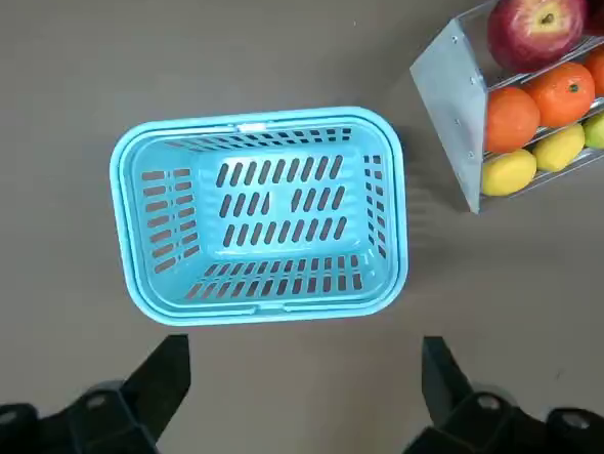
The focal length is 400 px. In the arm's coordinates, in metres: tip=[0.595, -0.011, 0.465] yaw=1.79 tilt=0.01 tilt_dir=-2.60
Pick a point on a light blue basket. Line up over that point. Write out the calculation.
Light blue basket: pixel (256, 121)
Spot straight below the gripper: (330, 211)
Gap right in the image ≈ -0.075 m
Gap up in the image ≈ 0.117 m
Image right, in the arm's axes = (cos(yaw), sin(yaw)) = (cos(1.79), sin(1.79)) = (-0.217, 0.976)
Image up, in the arm's axes = (-sin(yaw), cos(yaw)) = (-0.976, -0.217)
Move = gap right * image right + gap up * image up = -0.075 * (-0.217, 0.976) + 0.117 * (-0.976, -0.217) = (-0.098, -0.099) m
New position = tip + move = (0.595, -0.011) + (-0.098, -0.099) = (0.497, -0.110) m
Distance to move = sqrt((-0.098)^2 + (-0.099)^2) = 0.139 m
Already lined up (within 0.02 m)? 0.139 >= 0.02, so no
